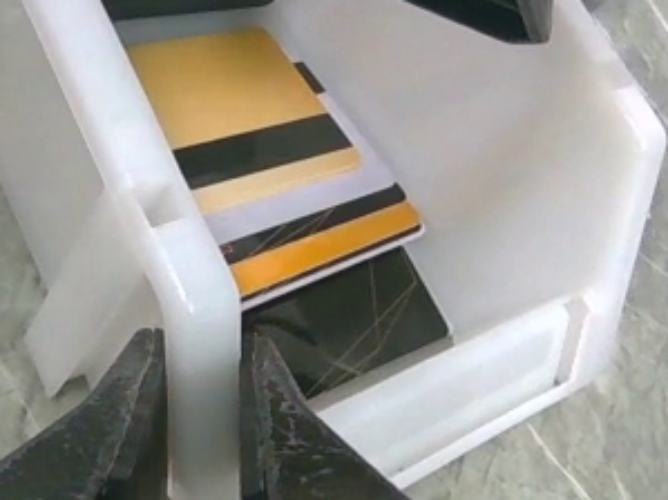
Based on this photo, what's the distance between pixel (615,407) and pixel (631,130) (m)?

0.107 m

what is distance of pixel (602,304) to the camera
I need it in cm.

20.5 cm

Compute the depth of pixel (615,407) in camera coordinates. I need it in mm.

268 mm

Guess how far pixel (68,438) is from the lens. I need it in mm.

96 mm

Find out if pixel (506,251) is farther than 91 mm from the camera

yep

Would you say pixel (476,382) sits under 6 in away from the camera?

nope

